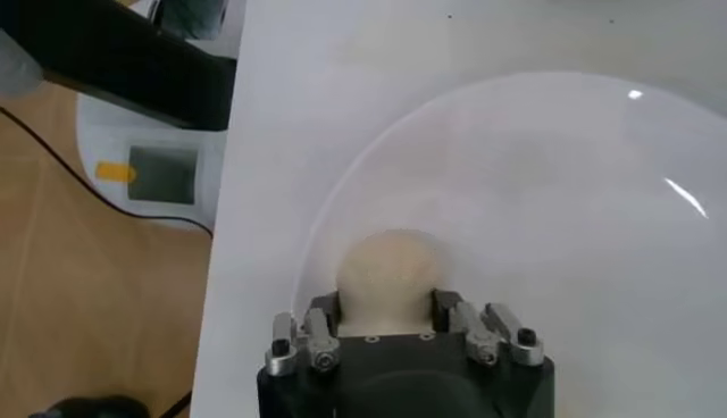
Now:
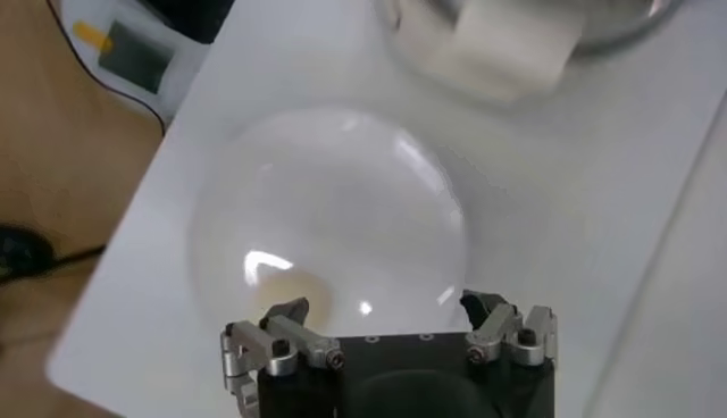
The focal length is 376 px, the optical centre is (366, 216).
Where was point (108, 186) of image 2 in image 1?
[180, 320]
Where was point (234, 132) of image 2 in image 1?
[312, 198]
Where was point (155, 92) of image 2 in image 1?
[191, 202]
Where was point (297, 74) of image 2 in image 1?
[371, 73]
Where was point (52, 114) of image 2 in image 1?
[107, 266]
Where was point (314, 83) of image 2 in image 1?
[402, 75]
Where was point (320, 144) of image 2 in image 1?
[459, 160]
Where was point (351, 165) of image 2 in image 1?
[523, 173]
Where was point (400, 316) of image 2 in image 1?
out of view
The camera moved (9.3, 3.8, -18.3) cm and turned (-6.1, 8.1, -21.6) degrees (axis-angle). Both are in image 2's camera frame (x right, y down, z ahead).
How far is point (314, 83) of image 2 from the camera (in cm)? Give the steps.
Same point in image 1: (402, 75)
Lens distortion: small
Without the rotation = (402, 75) rotated by (6.1, -8.1, 21.6) degrees = (409, 45)
Parallax in x = 409 - 314 = 95 px
Pixels from centre = 409 - 366 = 43 px
Depth = (focal length * move right - pixels from centre * move ahead) / parallax = (376 * 9.3 - 43 * (-18.3)) / 95 = (3496.8 - (-786.9)) / 95 = 4283.7 / 95 = 45.1 cm
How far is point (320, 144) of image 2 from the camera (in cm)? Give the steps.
Same point in image 1: (459, 160)
Lens distortion: small
Without the rotation = (459, 160) rotated by (6.1, -8.1, 21.6) degrees = (428, 150)
Parallax in x = 428 - 320 = 108 px
Pixels from centre = 428 - 366 = 62 px
Depth = (focal length * move right - pixels from centre * move ahead) / parallax = (376 * 9.3 - 62 * (-18.3)) / 108 = (3496.8 - (-1134.6)) / 108 = 4631.4 / 108 = 42.9 cm
